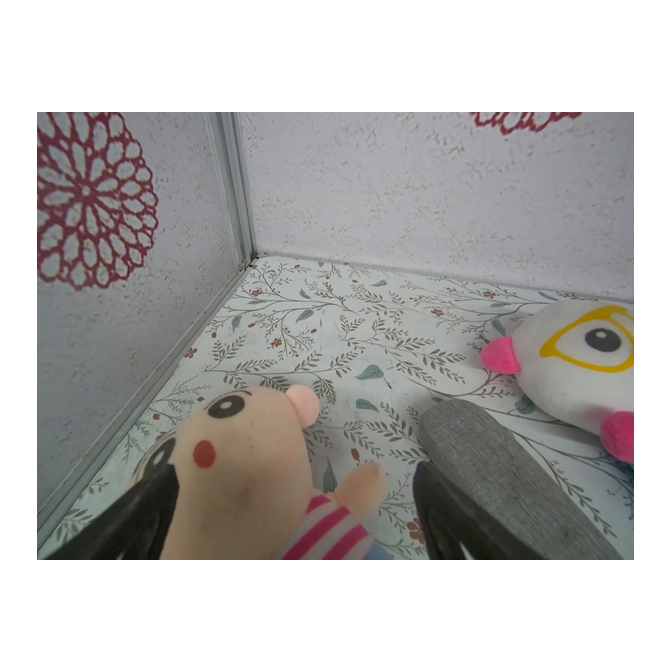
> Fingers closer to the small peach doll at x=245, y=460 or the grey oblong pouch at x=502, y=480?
The small peach doll
